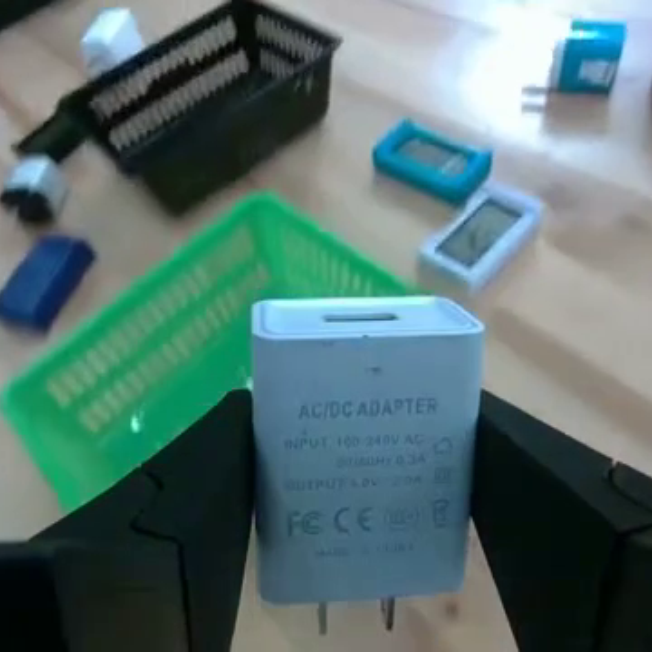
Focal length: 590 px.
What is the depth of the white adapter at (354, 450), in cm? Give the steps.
True size ≈ 3.4 cm
Edge pixels: (258, 450), (471, 450)
Size in the image = 471 − 258 = 213 px
Distance = focal length × true size / size in the image = 590 × 3.4 / 213 = 9.4 cm
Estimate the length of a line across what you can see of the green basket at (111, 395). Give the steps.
True size ≈ 15.6 cm
Edge pixels: (24, 441), (336, 239)
Size in the image = √((336 − 24)² + (441 − 239)²) = 372 px
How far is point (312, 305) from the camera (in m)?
0.107
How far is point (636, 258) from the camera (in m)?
0.294
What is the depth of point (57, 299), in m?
0.345
